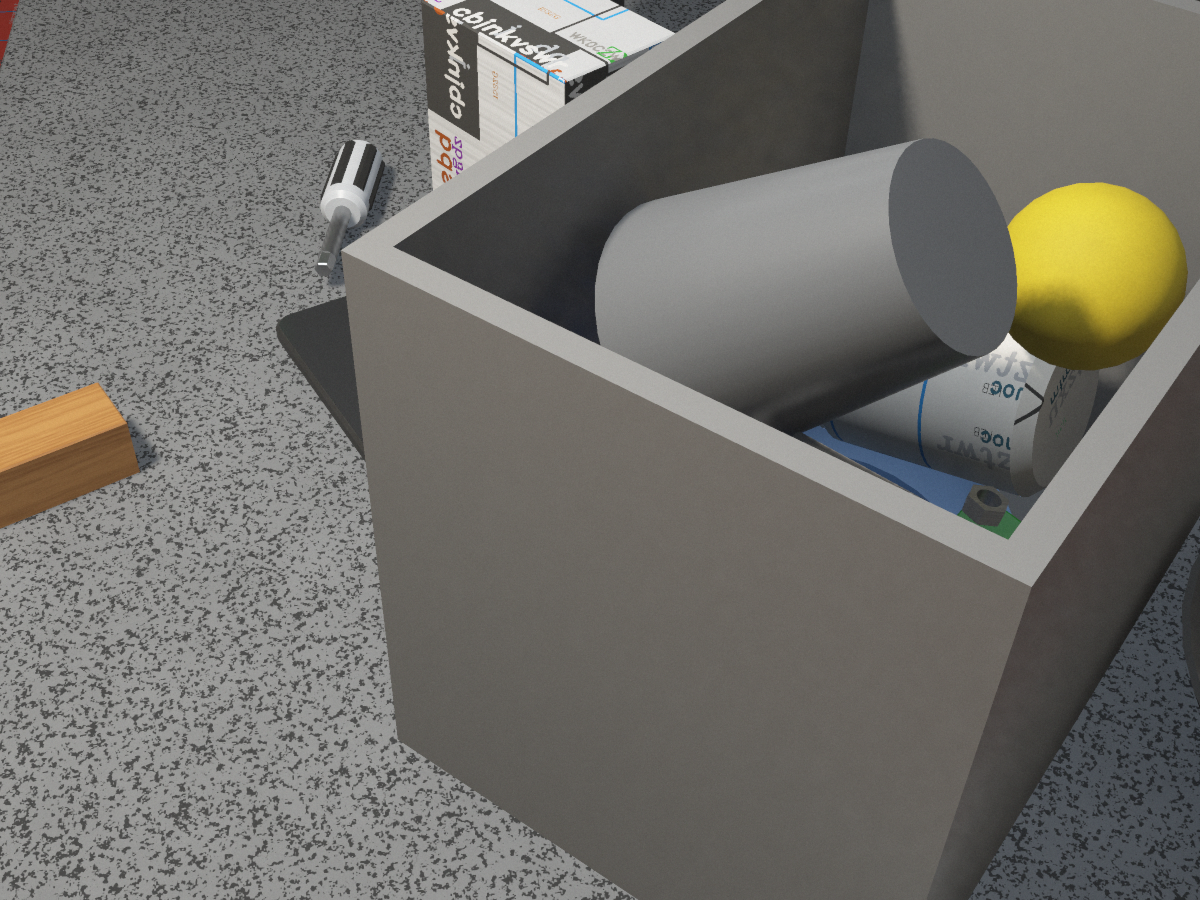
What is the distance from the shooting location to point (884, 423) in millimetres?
566

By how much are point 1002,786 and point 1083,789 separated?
0.386 feet

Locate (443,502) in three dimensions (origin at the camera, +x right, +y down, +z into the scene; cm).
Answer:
(-4.6, 1.6, 43.0)

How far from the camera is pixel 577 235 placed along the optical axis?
472 mm

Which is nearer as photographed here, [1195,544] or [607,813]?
[607,813]

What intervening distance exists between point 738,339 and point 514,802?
19.2 cm

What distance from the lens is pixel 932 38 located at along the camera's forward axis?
1.891 feet

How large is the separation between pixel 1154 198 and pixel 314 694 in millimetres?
374

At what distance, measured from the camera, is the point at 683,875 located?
46.6 centimetres

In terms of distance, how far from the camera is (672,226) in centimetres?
44.5

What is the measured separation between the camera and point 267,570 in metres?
0.601

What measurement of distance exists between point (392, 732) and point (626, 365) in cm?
23.9

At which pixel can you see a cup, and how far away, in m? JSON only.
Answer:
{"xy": [813, 283], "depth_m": 0.405}

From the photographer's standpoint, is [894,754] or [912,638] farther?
[894,754]

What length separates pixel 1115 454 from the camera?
33.8 centimetres

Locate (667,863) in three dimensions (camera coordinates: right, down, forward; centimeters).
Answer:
(2.2, 13.3, 46.8)

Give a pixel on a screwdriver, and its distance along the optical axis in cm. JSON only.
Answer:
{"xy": [348, 196], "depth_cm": 76.6}

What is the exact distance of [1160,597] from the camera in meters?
0.602

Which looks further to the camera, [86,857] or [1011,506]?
[1011,506]
